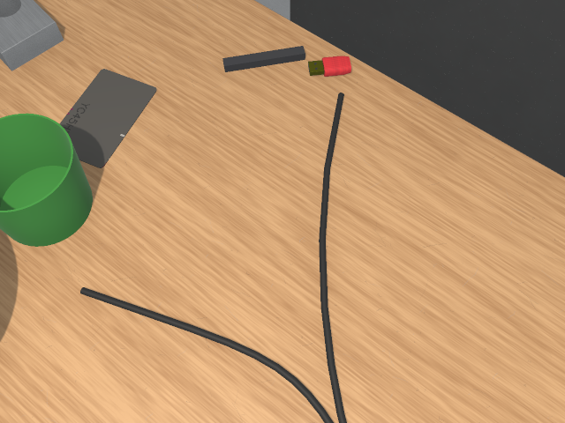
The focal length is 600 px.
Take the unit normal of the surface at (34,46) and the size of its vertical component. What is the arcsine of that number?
~0 deg
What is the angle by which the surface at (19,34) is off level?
~0 deg
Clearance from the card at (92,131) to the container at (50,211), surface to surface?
~1.0 cm
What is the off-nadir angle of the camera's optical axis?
~28 deg
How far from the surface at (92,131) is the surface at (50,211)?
~10.4 cm
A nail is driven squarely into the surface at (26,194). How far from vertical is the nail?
~0 deg
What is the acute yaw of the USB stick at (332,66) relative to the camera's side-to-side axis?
~7 deg
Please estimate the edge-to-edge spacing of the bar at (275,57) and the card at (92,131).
~5.8 cm
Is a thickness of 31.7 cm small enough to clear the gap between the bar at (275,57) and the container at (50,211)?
no
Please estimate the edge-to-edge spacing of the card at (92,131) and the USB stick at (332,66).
~12.7 cm
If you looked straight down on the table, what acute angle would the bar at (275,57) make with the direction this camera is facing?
~80 deg
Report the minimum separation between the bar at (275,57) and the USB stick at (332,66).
~0.8 cm
